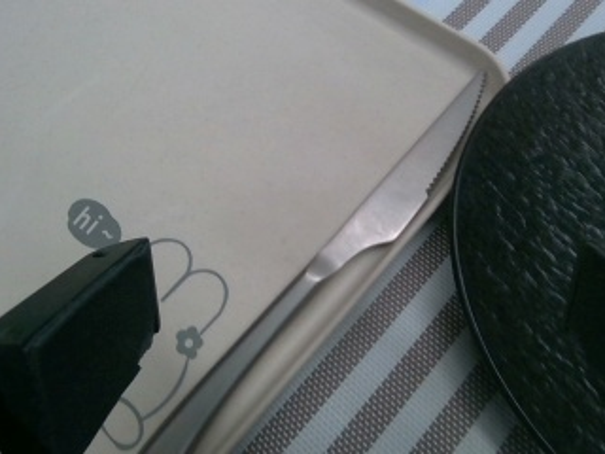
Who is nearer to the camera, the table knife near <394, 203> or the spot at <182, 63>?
table knife near <394, 203>
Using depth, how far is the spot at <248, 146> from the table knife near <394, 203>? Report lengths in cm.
7.5
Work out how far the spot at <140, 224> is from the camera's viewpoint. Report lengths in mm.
191
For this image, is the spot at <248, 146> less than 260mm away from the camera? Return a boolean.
True
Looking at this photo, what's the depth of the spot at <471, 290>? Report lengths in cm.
14.3
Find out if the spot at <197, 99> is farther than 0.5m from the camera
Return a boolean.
False
